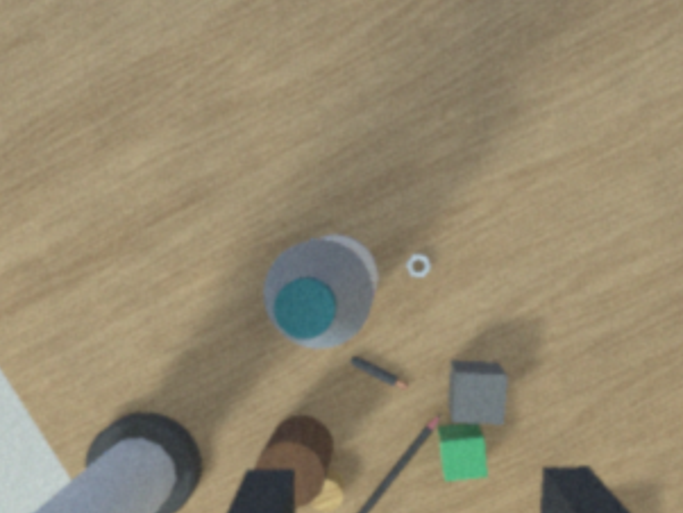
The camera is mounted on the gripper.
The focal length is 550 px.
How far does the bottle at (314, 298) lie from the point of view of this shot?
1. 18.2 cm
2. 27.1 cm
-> 2
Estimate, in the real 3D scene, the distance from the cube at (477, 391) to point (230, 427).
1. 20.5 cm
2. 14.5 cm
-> 1
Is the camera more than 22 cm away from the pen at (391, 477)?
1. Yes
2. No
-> 1
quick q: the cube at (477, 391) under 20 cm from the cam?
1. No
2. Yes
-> 1
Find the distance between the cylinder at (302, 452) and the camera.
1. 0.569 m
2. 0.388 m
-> 2
